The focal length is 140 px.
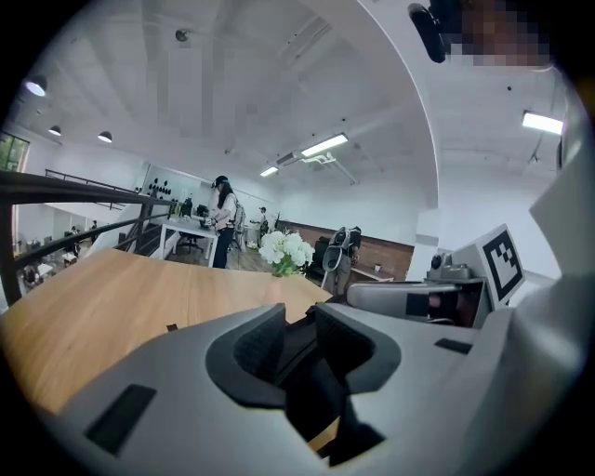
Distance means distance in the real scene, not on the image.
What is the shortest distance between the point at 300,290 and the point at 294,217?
4.31m

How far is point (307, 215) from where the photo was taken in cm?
448.8

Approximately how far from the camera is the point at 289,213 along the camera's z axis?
516.7cm

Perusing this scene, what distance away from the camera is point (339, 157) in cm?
316.1

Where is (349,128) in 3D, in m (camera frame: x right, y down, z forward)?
(1.019, -2.153, 2.308)

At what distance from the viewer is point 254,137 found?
11.612ft

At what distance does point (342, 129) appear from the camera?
94.52 inches

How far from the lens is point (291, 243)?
0.41 m

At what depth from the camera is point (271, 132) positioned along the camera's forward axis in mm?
3187

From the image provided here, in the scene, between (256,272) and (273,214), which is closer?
(256,272)

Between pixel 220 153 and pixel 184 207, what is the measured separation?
327.5 centimetres

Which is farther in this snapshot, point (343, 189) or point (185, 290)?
point (343, 189)

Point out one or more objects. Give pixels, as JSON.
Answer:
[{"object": "person", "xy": [222, 218]}]

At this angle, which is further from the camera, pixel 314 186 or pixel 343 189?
pixel 314 186

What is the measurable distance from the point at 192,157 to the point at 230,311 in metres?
6.15

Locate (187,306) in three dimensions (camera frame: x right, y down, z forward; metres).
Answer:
(-0.329, 0.209, 0.328)

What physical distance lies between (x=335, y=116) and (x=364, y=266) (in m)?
3.11

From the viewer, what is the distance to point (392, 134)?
1930 millimetres
